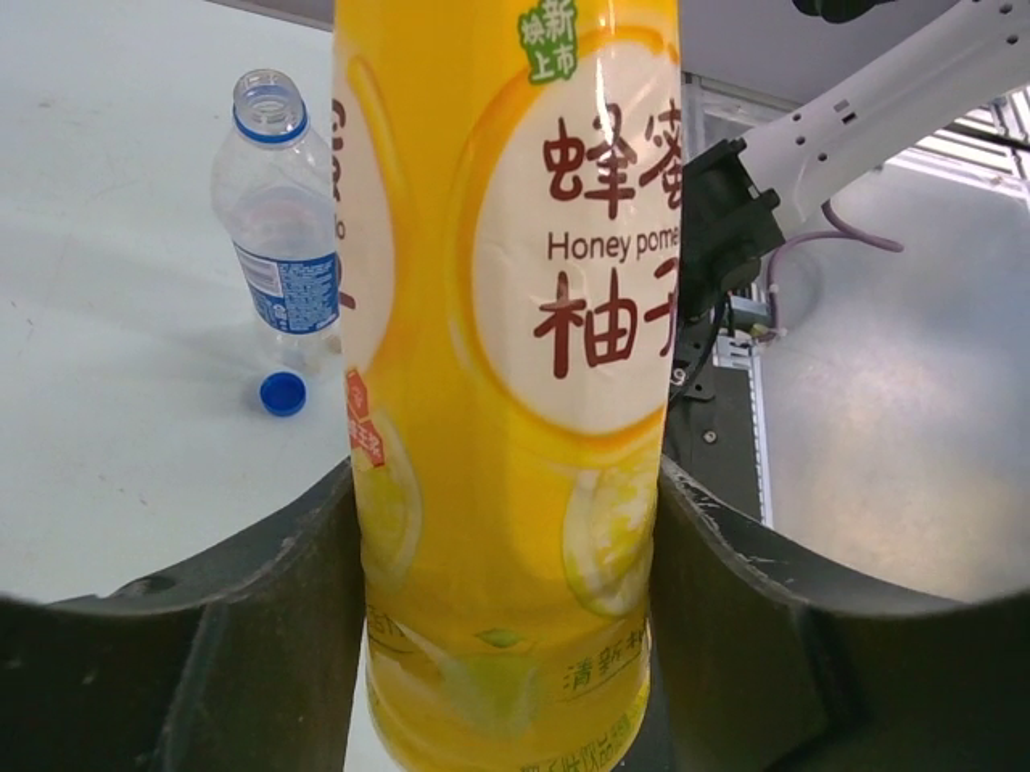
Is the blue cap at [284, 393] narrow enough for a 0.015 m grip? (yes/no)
No.
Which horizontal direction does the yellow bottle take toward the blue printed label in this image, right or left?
Left.
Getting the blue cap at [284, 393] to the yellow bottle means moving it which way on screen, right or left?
Right.
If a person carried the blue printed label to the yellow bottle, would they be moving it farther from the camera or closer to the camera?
Closer.
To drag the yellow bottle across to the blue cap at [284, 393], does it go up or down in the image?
Down.
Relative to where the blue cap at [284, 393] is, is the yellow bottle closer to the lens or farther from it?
Closer.
